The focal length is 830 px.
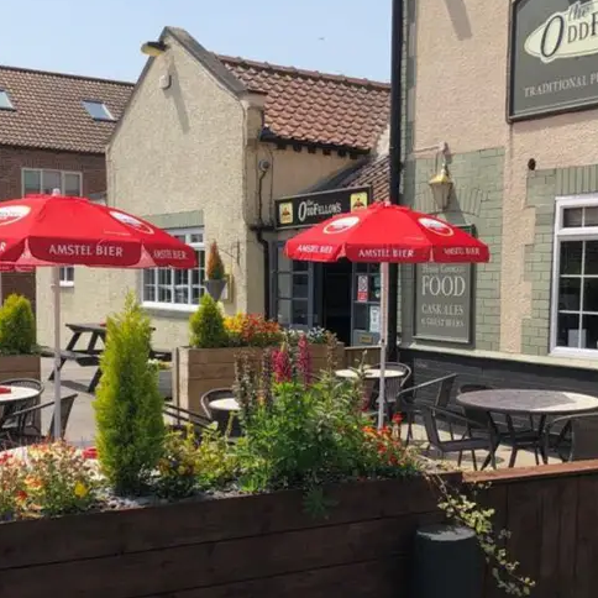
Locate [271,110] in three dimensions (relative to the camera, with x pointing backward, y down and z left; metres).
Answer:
(-13.23, -3.03, 0.45)

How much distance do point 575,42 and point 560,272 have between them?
92.9 inches

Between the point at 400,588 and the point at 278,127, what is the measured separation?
32.8 ft

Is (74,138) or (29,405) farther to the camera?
(74,138)

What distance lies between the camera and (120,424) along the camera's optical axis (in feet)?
11.7

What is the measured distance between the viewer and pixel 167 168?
15.2m

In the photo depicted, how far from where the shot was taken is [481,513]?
382 centimetres

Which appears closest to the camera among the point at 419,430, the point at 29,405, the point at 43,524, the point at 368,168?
the point at 43,524

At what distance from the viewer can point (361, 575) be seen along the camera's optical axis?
148 inches

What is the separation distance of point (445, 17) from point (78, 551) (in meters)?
8.20

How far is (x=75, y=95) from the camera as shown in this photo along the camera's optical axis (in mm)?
27875

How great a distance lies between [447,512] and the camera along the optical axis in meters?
3.84

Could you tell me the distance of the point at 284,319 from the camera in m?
13.0

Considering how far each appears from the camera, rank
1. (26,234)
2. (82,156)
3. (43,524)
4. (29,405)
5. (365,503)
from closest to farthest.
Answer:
(43,524)
(365,503)
(26,234)
(29,405)
(82,156)

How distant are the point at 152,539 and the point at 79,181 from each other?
2377cm

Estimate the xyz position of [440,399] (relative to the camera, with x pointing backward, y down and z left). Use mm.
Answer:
(-8180, 978, -1383)

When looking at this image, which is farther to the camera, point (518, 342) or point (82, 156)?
point (82, 156)

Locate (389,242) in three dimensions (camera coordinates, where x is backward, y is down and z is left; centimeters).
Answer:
(-635, -43, -70)

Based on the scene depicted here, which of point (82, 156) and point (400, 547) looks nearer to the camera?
point (400, 547)

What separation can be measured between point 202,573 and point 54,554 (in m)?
0.60

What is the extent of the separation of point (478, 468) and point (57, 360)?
391 cm

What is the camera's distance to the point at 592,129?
8.09m

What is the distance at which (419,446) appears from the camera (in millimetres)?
4141
